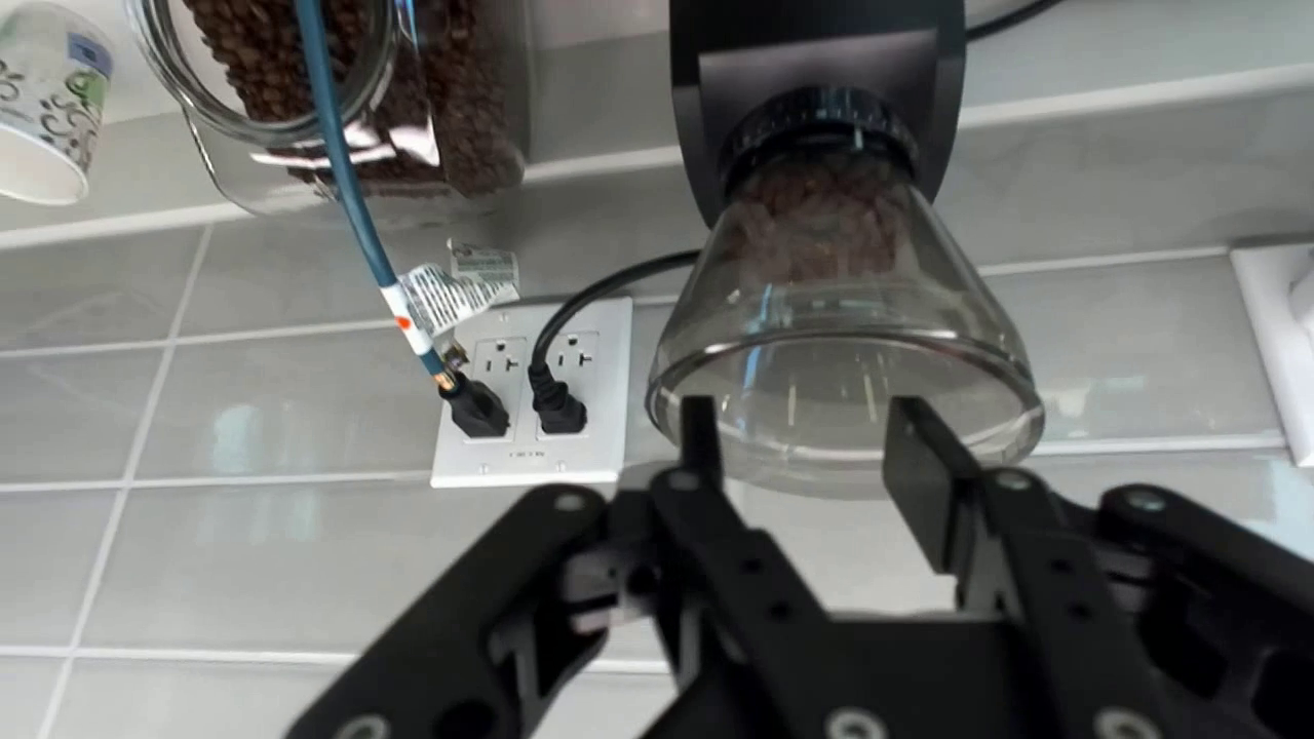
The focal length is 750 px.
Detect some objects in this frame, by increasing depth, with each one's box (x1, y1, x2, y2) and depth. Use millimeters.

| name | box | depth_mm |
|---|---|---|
| glass coffee bean jar | [646, 134, 1044, 499] | 230 |
| black power cord | [528, 250, 701, 434] | 411 |
| glass coffee bean jar | [126, 0, 531, 228] | 412 |
| white electrical outlet | [431, 298, 632, 488] | 450 |
| paper cup | [0, 2, 113, 205] | 518 |

